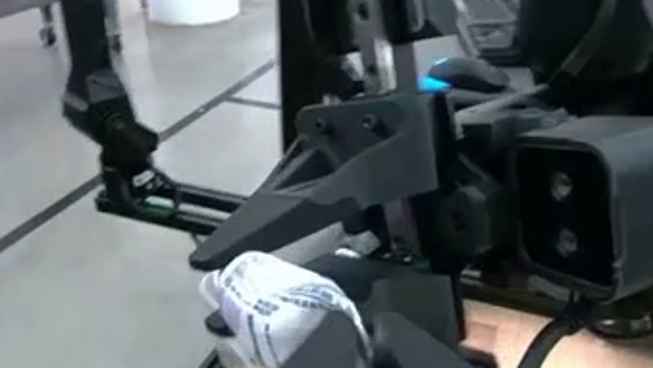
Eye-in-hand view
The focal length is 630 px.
The camera depth at the spot at (187, 297) is 203 cm.
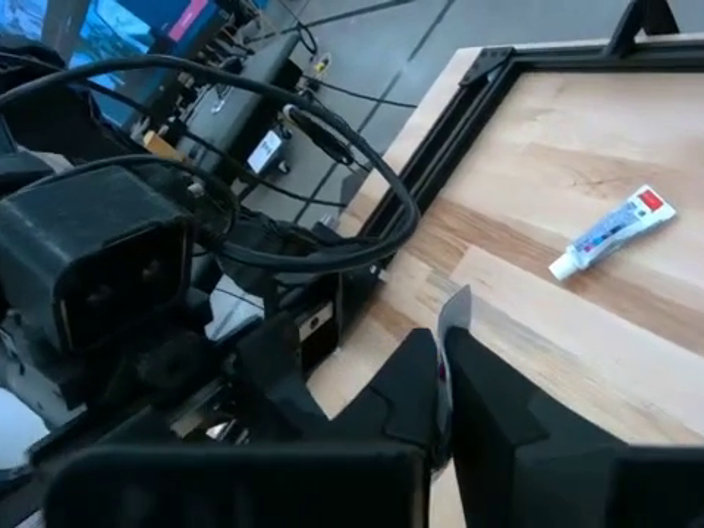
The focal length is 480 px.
The camera depth at the spot at (323, 31) is 480 cm.
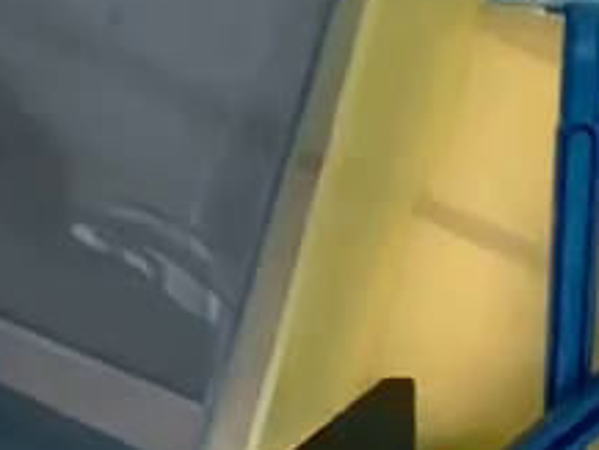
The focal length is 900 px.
The camera depth at the spot at (346, 9) is 20 cm.
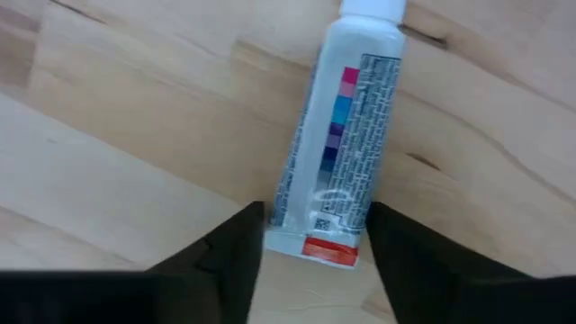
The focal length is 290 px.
The camera depth at the spot at (170, 238) is 11 cm.
